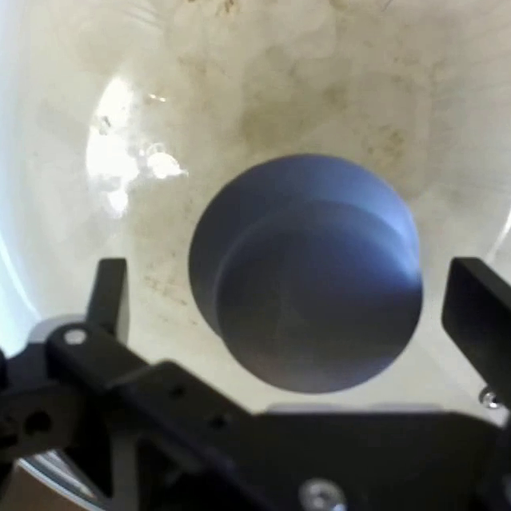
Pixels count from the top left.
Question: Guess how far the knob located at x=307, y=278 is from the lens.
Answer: 5.7 in

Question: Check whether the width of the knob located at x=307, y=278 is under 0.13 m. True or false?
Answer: True

